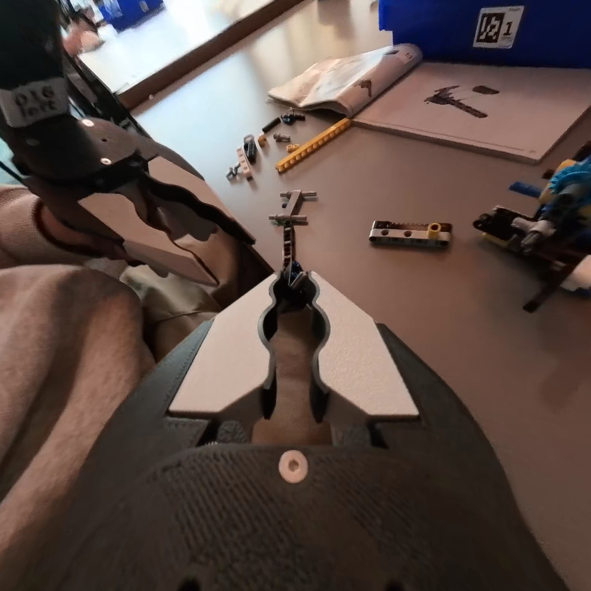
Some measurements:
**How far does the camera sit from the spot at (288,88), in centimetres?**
Roughly 37.6 cm

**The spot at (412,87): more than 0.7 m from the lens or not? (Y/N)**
N

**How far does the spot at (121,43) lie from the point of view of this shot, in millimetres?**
Roughly 1056 mm

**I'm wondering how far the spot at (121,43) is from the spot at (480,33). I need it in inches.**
Roughly 57.7 in

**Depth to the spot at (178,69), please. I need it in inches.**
Roughly 24.0 in

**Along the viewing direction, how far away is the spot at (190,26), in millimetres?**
Roughly 788 mm

